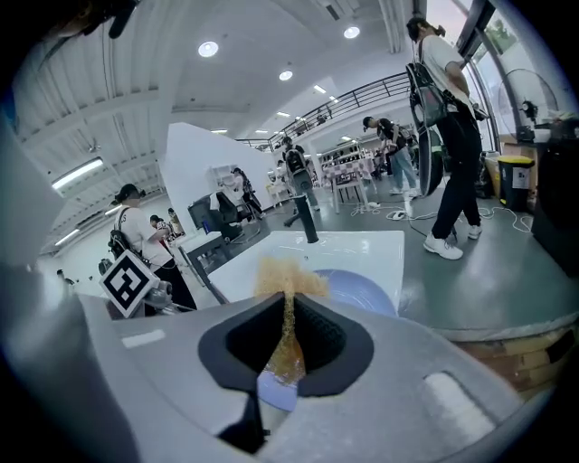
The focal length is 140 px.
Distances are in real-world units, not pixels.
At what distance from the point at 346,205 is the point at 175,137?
3.93 m

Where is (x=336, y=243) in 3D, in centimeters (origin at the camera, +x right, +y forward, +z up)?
(15.2, 43.8, -5.7)

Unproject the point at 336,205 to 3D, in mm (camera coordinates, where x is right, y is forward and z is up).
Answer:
(709, 1996, 316)

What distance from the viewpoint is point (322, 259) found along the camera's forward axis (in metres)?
0.40

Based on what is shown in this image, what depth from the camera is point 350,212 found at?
1.96 meters

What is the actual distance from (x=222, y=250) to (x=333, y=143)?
519.2 cm

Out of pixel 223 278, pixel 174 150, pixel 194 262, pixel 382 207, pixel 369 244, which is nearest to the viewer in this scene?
pixel 369 244

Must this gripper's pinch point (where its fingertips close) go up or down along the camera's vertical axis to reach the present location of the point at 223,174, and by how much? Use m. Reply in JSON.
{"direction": "up", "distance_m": 1.443}

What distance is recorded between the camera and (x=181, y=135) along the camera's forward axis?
7.652 feet

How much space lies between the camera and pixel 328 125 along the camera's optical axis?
13.233ft

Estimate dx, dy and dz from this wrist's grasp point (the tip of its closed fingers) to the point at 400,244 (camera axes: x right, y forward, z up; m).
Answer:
(0.295, 0.194, 0.006)

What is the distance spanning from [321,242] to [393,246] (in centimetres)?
23.1

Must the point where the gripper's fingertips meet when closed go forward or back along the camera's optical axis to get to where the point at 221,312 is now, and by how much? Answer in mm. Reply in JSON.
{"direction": "back", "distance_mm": 42}

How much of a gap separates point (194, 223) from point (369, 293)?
9.546ft

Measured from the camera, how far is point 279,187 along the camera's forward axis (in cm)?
446.3

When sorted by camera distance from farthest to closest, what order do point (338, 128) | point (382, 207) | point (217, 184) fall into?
point (338, 128) > point (217, 184) > point (382, 207)

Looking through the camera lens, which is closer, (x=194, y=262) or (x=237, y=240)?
(x=194, y=262)

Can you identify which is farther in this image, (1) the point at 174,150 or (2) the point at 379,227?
(1) the point at 174,150

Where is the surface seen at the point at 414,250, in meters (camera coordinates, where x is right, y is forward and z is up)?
(0.947, 0.821, -0.185)

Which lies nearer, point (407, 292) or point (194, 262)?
point (407, 292)

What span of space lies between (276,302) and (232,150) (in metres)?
4.48

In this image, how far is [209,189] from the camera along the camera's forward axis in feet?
9.85

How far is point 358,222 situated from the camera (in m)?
1.57

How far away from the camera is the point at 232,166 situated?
3485mm

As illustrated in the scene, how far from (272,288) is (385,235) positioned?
0.39 metres

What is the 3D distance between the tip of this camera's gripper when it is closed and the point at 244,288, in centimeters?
32.7

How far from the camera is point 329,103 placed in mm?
3877
